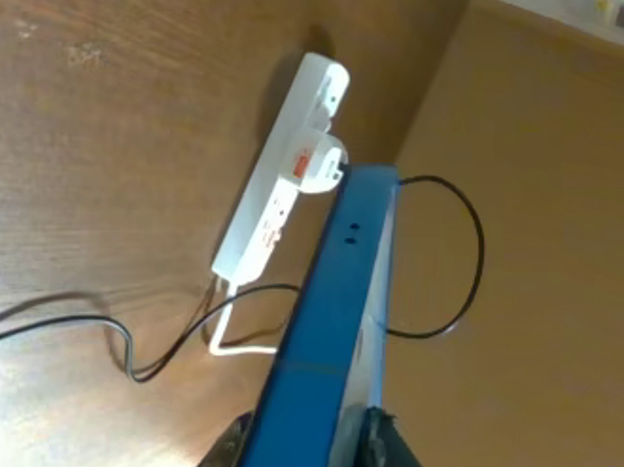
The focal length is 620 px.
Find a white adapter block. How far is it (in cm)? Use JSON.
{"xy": [303, 155], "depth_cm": 48.7}
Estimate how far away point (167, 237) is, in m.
0.448
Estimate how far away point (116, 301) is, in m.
0.427
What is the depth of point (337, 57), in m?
0.556
